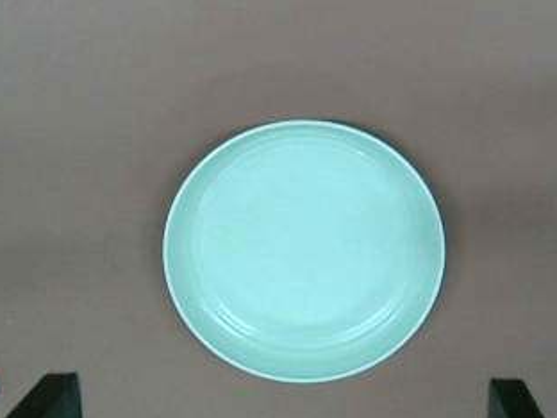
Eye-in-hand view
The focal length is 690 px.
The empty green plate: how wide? Roughly 20.1 centimeters.
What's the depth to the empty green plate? Roughly 51.5 centimeters.
